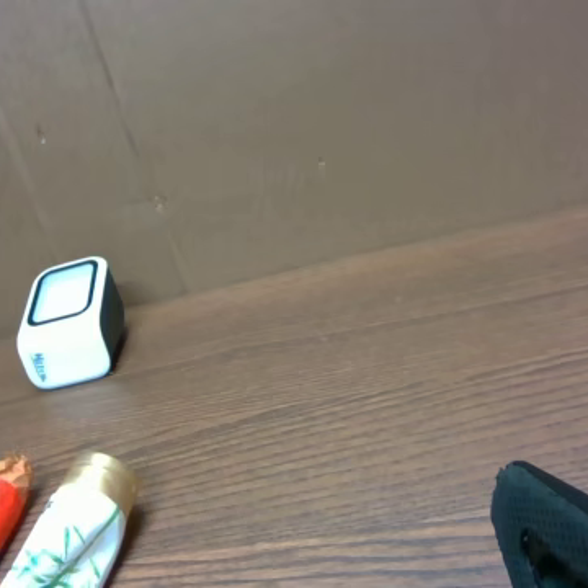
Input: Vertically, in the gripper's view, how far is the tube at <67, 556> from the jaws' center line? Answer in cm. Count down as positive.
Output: 17.5
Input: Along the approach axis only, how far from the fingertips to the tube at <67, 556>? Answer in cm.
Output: 12.6
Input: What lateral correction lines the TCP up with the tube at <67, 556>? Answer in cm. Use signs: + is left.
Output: 9.4
